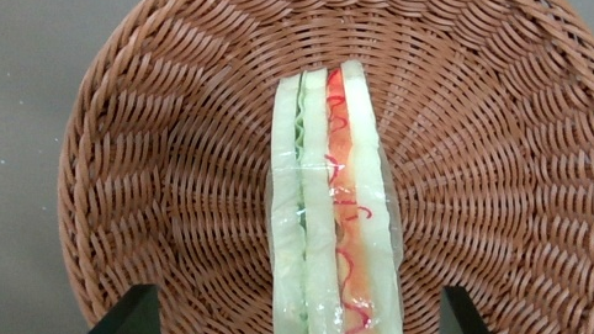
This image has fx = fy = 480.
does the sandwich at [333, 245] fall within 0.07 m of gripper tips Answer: yes
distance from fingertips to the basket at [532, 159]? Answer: about 6.9 in
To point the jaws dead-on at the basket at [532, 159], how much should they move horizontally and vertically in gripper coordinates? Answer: 5.0 in right / 0.9 in up
